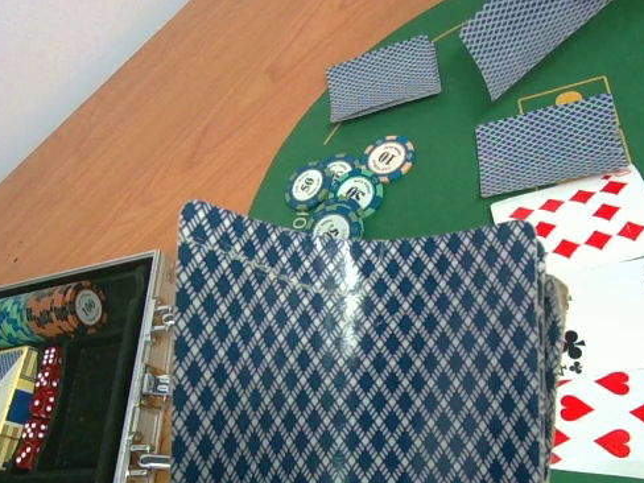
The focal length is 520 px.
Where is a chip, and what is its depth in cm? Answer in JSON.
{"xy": [389, 157], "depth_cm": 36.6}
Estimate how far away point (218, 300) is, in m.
0.070
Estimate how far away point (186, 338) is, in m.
0.069
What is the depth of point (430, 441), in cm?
7.0
